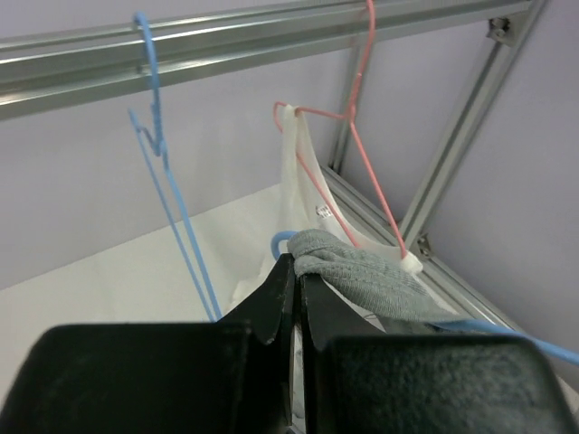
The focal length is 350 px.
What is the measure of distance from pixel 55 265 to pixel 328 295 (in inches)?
28.50

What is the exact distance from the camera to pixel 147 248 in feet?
2.348

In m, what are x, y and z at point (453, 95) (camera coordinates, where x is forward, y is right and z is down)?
(0.610, 0.278, -0.213)

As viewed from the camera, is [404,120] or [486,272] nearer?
[486,272]

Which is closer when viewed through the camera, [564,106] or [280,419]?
[280,419]

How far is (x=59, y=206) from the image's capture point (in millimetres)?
584

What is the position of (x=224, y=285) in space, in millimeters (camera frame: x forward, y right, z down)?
(674, -132, 129)

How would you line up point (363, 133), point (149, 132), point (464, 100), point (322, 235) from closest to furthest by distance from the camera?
point (322, 235), point (464, 100), point (149, 132), point (363, 133)

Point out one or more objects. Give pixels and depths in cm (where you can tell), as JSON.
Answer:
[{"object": "spare blue hanger", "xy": [172, 199]}, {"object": "white garment", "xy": [294, 181], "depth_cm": 49.3}, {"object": "pink hanger", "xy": [362, 154]}]

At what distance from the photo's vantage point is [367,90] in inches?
30.44

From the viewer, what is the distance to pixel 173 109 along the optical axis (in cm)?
59.2

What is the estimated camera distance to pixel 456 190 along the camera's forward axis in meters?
0.633

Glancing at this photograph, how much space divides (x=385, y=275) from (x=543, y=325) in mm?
639

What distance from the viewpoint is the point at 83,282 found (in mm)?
649

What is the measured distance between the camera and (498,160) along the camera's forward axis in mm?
549

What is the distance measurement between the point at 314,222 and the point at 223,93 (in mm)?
318

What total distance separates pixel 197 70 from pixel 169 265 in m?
0.534

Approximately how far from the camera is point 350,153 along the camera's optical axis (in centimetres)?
89.7
